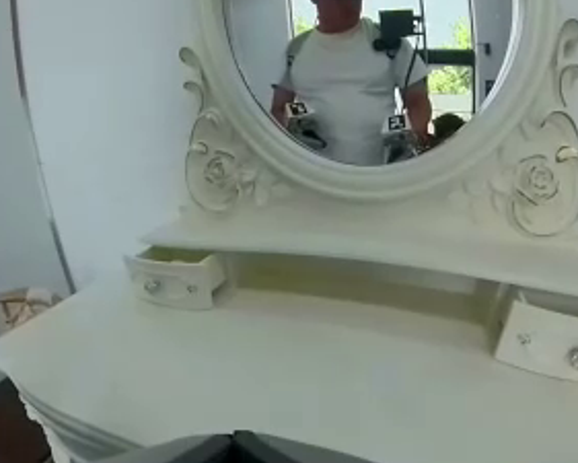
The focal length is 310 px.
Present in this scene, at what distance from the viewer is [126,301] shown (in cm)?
48.5

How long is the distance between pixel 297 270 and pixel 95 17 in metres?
0.793

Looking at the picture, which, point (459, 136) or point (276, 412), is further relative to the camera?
point (459, 136)

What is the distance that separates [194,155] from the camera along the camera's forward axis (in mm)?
581

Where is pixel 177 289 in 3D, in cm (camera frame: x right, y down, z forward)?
(-17.2, 8.7, 45.6)

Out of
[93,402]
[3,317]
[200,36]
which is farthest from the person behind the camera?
[3,317]

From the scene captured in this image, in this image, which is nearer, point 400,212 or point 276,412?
point 276,412

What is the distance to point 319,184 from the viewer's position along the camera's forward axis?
52.6cm

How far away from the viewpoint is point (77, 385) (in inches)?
11.29

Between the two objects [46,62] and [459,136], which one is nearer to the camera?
[459,136]

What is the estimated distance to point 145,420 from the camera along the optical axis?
25.0cm

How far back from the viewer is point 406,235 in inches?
19.37

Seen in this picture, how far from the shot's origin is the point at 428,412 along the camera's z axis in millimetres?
266

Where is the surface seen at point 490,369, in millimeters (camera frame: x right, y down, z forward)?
(244, 151, 319)

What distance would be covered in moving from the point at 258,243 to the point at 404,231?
23.6cm

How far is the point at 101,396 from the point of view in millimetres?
276

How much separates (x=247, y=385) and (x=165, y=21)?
0.705 m

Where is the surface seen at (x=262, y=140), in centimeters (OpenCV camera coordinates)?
(-4.3, -15.6, 53.3)

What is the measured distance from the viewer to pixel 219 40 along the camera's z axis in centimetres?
50.8

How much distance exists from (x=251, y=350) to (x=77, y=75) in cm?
85.9

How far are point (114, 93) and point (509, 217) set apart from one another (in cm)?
85.3

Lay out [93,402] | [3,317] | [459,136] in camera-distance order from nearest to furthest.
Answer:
1. [93,402]
2. [459,136]
3. [3,317]

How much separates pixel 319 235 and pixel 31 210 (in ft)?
3.218
